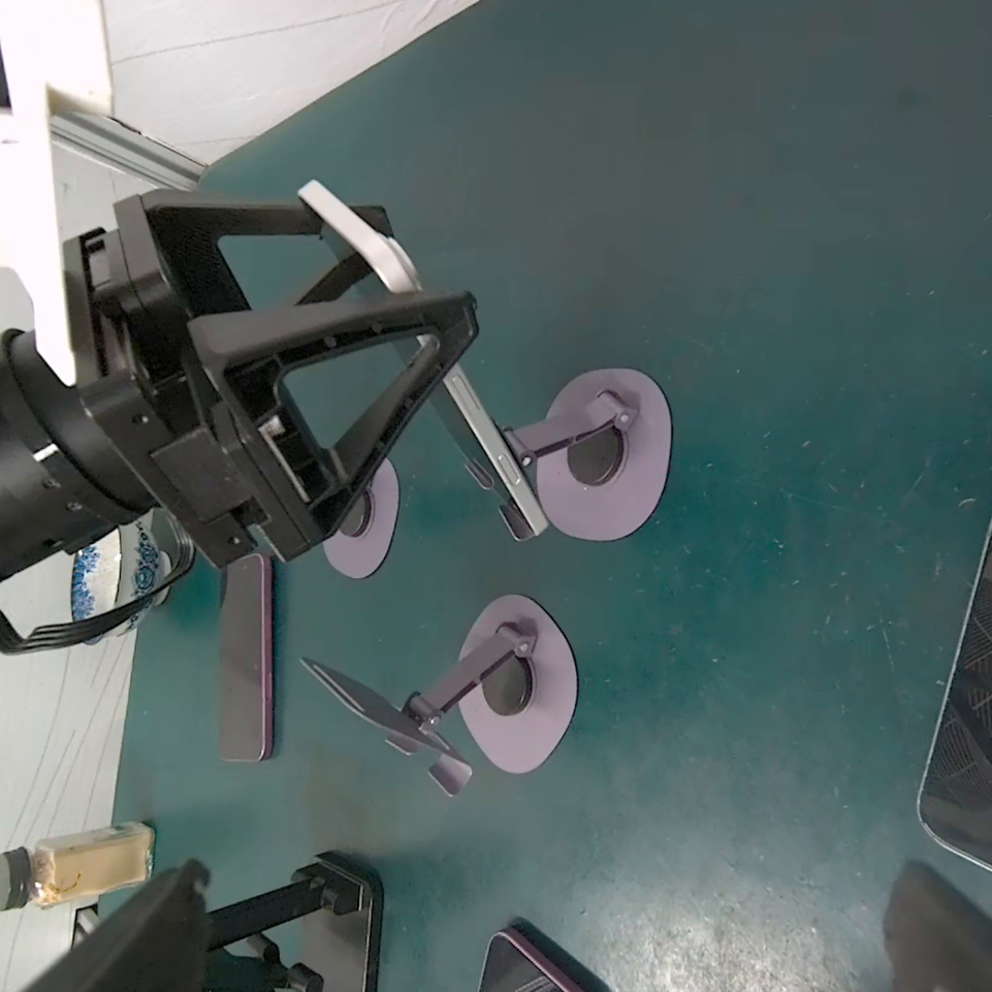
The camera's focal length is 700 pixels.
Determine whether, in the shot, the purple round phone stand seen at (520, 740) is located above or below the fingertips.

In the shot, the purple round phone stand seen at (520, 740) is above the fingertips.

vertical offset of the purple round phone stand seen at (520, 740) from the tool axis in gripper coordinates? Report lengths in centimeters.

The gripper's vertical error to the purple round phone stand seen at (520, 740), expressed in its own frame, is 17.9 cm down.

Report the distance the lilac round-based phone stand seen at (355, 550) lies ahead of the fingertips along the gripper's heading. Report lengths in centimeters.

Looks like 36.3 cm.

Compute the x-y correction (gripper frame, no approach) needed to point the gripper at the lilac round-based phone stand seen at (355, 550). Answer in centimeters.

Shift 12.9 cm to the left and 15.1 cm down.

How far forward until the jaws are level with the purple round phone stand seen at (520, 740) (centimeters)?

I'd say 22.0 cm.

